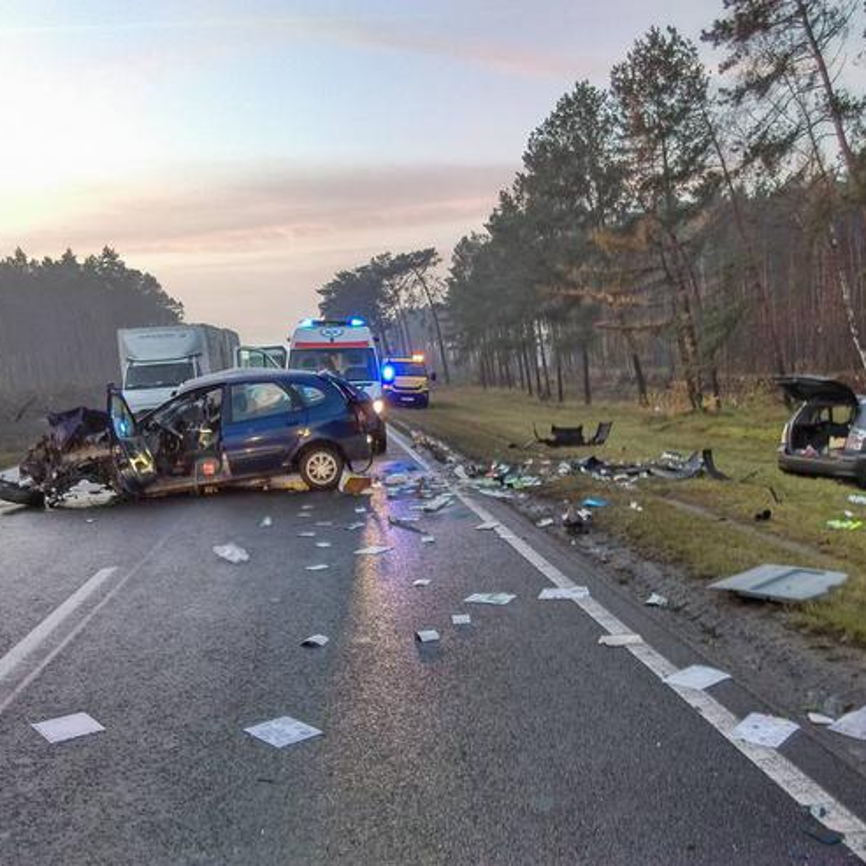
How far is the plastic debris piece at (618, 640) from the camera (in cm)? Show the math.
Opposite edges: (598, 641), (643, 639)
True span ~ 28.4 cm
Span in the image = sqrt((643 - 598)**2 + (641 - 639)**2) = 45 px
Focal length ~ 860 px
Distance = focal length * true span / span in the image = 860 * 28.4 / 45 = 542.8 cm
